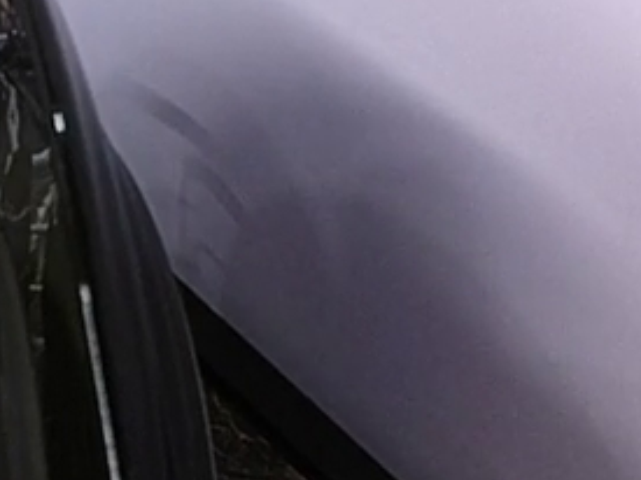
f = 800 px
Of the surface at (357,208) and the surface at (404,99), the one nearer the lens is the surface at (404,99).
The direct distance between the surface at (341,287) and the surface at (476,124) works out to 3.6 in.
The 3D distance between the surface at (555,478) and the surface at (94,287) comes to 9.1 in.
Between the surface at (555,478) and the surface at (94,287), the greater distance from the camera belongs to the surface at (555,478).
The range from the camera to the surface at (376,250) is 10.3 in.
The z-distance from the camera to the surface at (476,124) is 8.5 in.
A string stretched from the surface at (376,250) to the surface at (404,99) would measure 2.3 in.
